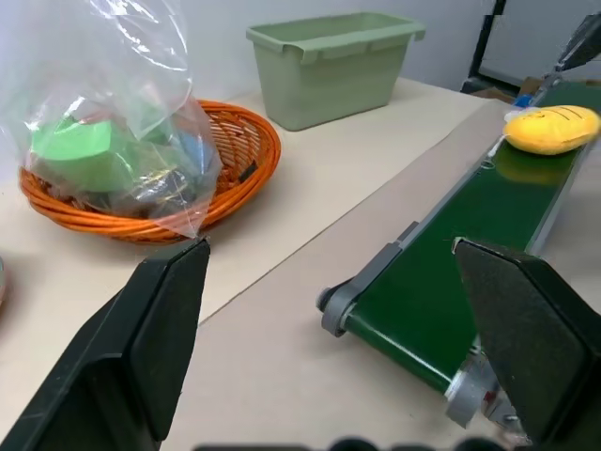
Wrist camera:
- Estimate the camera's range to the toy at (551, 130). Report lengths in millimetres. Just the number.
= 395
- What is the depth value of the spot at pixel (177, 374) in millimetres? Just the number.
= 76
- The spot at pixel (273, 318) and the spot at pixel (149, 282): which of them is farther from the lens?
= spot at pixel (273, 318)
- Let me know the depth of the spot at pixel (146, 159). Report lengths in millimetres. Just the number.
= 340
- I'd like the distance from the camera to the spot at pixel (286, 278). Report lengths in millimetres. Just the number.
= 359
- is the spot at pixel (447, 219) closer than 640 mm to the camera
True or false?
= True.
